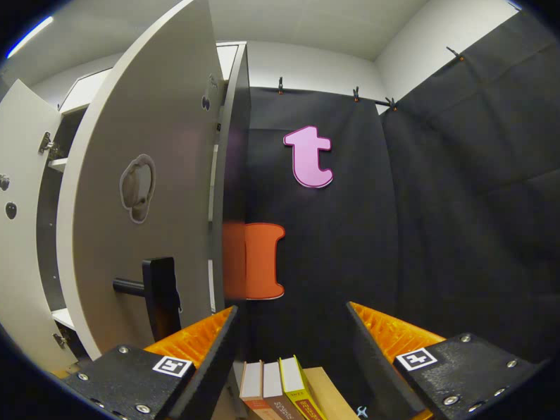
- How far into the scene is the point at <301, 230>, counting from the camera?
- Somewhere near 86.2 centimeters.
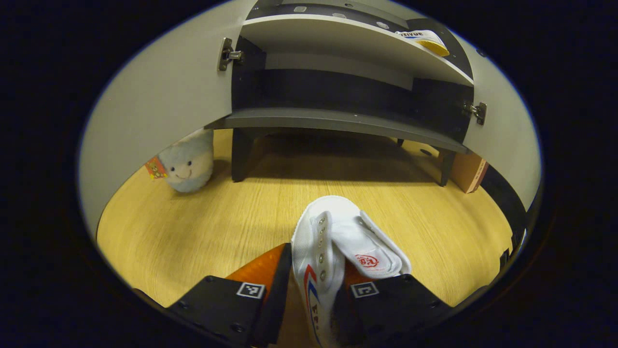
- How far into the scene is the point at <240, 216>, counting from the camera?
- Somewhere near 19.8 centimeters.
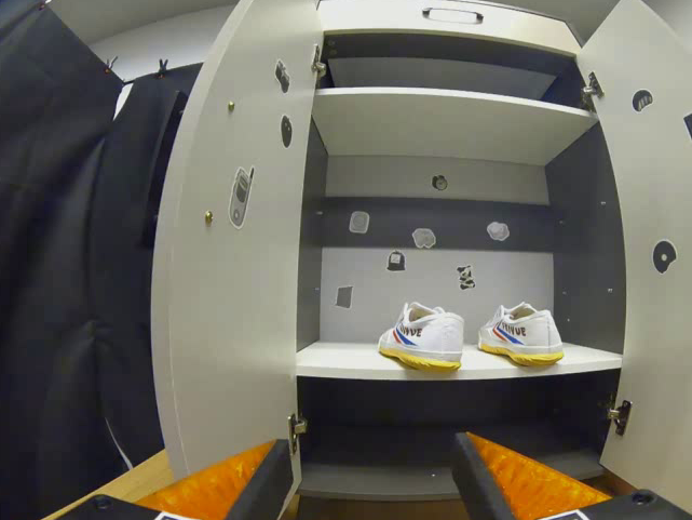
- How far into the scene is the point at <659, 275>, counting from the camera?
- Somewhere near 31.2 centimeters.
